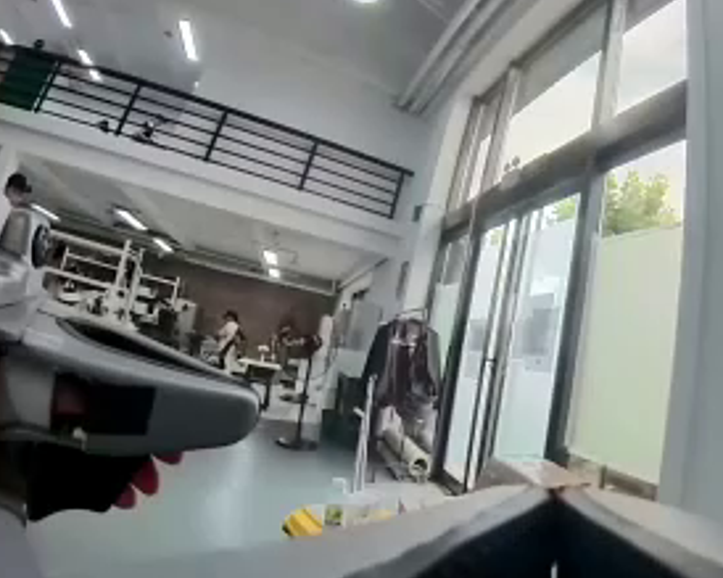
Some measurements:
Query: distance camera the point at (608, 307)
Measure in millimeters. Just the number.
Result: 1805
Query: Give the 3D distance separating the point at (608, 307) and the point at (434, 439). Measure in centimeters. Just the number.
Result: 225.5
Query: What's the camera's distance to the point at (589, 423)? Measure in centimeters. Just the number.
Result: 176.9
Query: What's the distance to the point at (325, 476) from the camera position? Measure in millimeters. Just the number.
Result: 3510
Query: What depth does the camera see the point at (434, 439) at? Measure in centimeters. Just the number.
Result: 354.3
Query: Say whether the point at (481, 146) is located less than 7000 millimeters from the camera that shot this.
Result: yes
